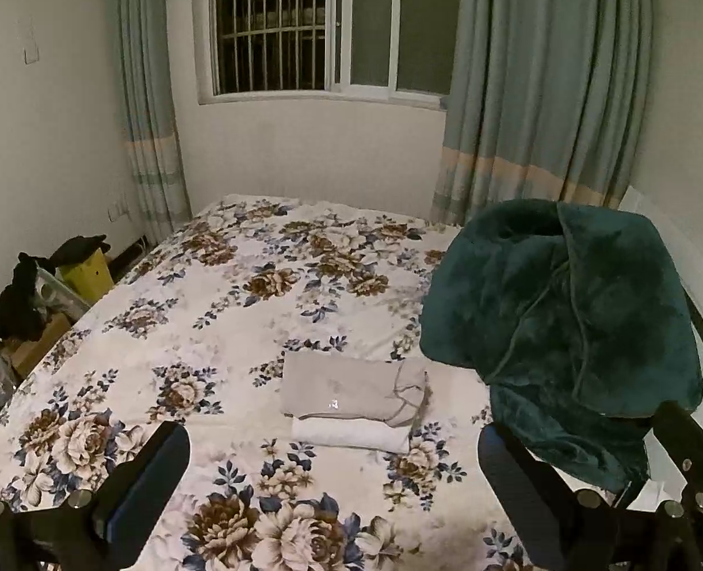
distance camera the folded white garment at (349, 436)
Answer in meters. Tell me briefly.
Somewhere near 0.641 m.
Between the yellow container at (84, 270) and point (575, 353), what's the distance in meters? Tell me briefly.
Best guess: 2.027 m.
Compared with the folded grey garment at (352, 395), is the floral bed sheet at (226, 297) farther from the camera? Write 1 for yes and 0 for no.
1
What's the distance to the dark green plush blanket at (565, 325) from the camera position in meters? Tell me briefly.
0.785 m, roughly.
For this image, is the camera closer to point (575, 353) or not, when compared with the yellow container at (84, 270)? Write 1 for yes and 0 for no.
1
